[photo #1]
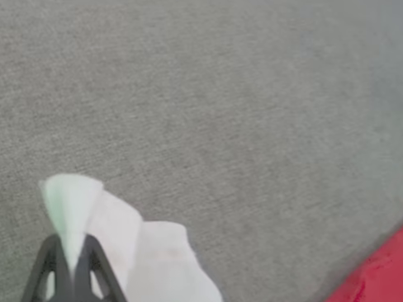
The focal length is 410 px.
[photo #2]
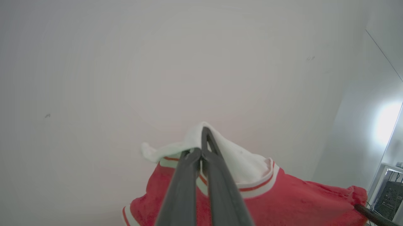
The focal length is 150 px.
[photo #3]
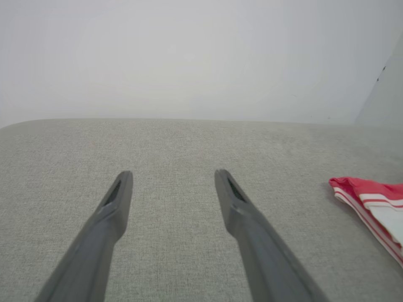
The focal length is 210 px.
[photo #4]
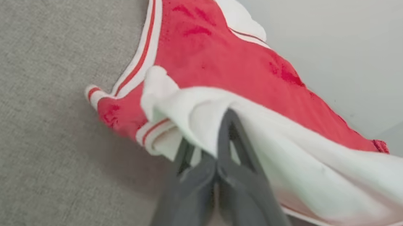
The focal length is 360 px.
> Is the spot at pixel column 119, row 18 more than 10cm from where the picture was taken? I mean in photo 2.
Yes.
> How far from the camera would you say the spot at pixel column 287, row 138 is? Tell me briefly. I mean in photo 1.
Somewhere near 26.7cm.
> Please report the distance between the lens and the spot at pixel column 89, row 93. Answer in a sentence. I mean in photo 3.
I'd say 54.4cm.
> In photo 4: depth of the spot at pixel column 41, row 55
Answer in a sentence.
I'd say 21.4cm.
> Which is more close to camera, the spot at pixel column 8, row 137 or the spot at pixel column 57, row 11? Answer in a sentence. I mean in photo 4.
It's the spot at pixel column 8, row 137.
